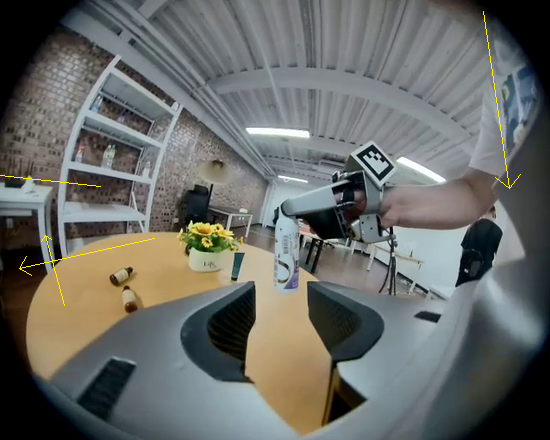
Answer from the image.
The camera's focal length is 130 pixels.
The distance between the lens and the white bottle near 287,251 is 0.2 m.
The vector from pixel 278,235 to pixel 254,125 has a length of 3.6 m.
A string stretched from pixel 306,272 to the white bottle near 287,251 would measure 0.6 m.
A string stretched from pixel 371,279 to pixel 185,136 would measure 4.9 m.
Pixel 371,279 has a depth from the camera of 2.5 m.
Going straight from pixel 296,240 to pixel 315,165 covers 4.1 m.
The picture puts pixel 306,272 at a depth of 0.7 m.
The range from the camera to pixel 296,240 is 0.2 m.
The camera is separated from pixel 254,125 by 2.8 m.
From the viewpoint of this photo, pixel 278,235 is 0.2 m away.
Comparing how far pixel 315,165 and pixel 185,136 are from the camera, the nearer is pixel 185,136.
